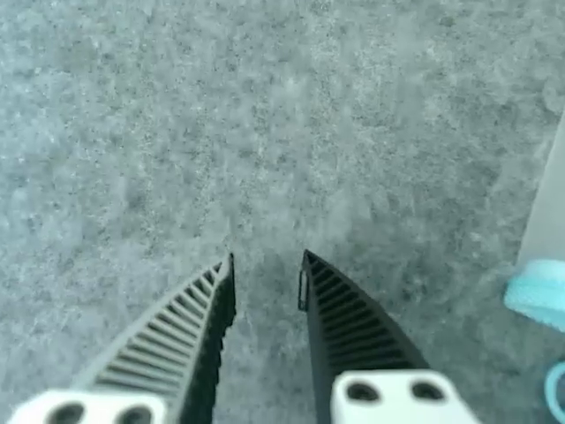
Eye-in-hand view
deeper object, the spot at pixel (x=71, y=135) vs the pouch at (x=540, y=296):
spot at pixel (x=71, y=135)
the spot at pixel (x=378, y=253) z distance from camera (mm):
151
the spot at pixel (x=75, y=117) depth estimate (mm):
164
